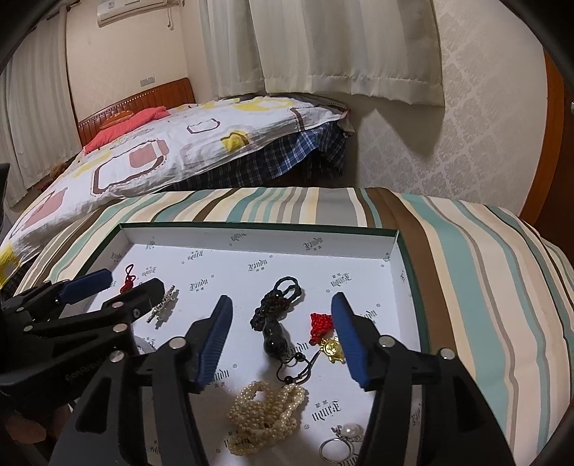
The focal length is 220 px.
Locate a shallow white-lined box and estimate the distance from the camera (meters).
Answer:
(258, 235), 0.207 meters

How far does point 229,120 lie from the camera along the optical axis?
655 mm

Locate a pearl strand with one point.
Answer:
[266,412]

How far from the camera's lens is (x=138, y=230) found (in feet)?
0.778

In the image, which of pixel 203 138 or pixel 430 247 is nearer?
pixel 430 247

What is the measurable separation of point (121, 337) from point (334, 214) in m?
0.231

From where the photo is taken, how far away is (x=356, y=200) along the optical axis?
28.4 centimetres

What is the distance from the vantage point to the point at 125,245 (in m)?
0.249

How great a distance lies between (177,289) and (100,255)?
0.428 feet

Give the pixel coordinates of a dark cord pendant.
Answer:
(274, 323)

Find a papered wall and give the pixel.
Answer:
(484,125)

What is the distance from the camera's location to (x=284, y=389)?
11.7 cm

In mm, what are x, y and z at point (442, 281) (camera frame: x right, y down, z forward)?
(152, 33, 163)

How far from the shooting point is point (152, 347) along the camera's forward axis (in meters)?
0.147

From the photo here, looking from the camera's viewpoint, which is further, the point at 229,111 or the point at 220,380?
the point at 229,111

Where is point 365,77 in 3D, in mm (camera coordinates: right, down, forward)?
(290, -571, 539)

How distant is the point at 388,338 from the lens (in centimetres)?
7.4

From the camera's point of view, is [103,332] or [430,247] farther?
[430,247]

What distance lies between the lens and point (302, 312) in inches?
6.56

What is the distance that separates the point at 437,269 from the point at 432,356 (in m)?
0.143

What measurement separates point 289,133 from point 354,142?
30.9 centimetres
